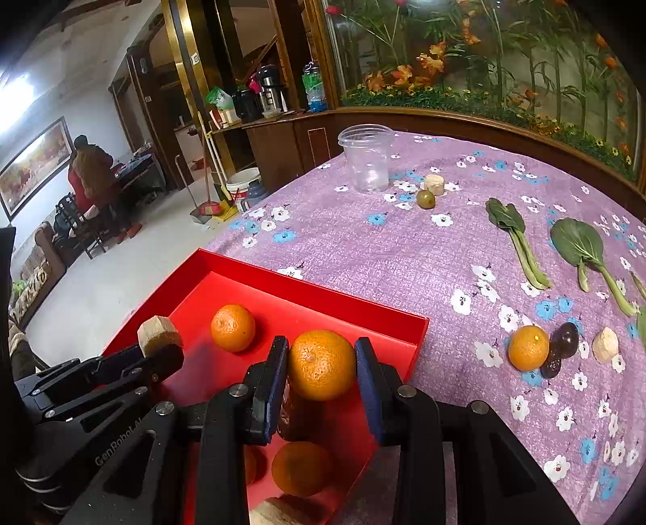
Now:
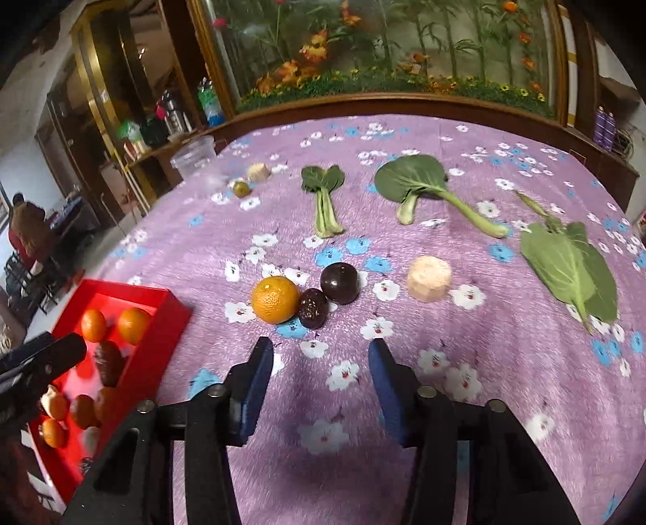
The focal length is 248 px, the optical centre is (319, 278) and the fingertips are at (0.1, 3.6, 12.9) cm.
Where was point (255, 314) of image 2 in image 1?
[502, 358]
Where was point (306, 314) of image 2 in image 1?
[552, 367]
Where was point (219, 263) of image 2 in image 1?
[445, 289]
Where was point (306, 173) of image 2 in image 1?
[497, 207]
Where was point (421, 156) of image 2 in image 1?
[580, 222]
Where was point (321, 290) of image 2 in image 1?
[557, 345]
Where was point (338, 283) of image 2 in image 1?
[570, 340]
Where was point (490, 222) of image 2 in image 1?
[626, 302]
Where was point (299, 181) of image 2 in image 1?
[483, 211]
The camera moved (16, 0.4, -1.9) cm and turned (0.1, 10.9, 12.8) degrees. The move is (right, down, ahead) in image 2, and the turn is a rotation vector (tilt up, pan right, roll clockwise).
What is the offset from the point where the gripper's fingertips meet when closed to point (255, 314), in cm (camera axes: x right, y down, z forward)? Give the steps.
Match in image 1: (502, 358)
Lens distortion: too large to triangulate
Depth ≈ 16.5 cm
Right of the camera = (x - centre x) · depth / focal length = (255 - 319) · 16.5 / 248 = -4.3 cm
Down from the camera = (y - centre y) · depth / focal length = (314 - 278) · 16.5 / 248 = 2.4 cm
Offset = (right, down, depth) - fingertips = (-4.3, 2.4, 16.5) - (0.1, 3.6, 12.9) = (-4.4, -1.2, 3.6) cm
If I closed now, would that point be between the fingertips? no
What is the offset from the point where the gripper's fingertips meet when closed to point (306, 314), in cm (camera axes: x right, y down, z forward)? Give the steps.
Match in image 1: (552, 367)
Lens distortion: too large to triangulate
Depth ≈ 15.6 cm
Right of the camera = (x - centre x) · depth / focal length = (306 - 319) · 15.6 / 248 = -0.8 cm
Down from the camera = (y - centre y) · depth / focal length = (314 - 278) · 15.6 / 248 = 2.3 cm
Offset = (right, down, depth) - fingertips = (-0.8, 2.3, 15.6) - (0.1, 3.6, 12.9) = (-0.9, -1.3, 2.7) cm
If I closed now, would that point be between the fingertips? no
